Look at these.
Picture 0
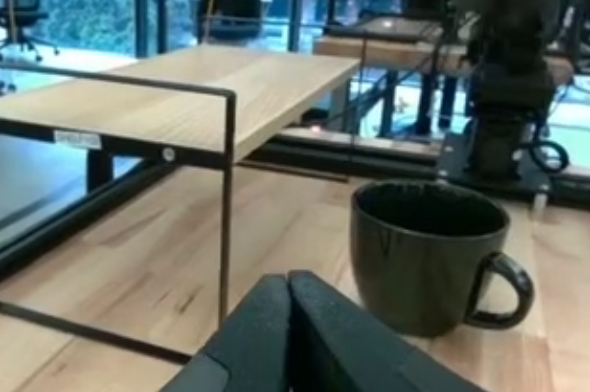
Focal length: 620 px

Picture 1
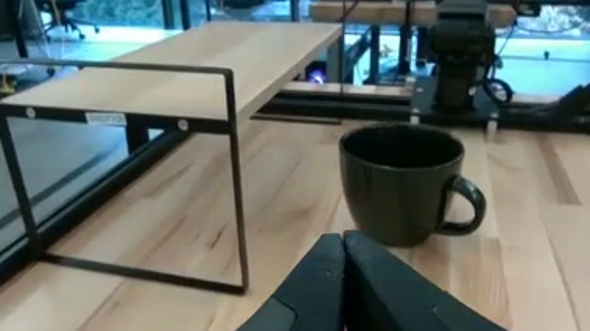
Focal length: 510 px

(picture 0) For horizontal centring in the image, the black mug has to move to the left.
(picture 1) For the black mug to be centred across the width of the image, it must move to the left.
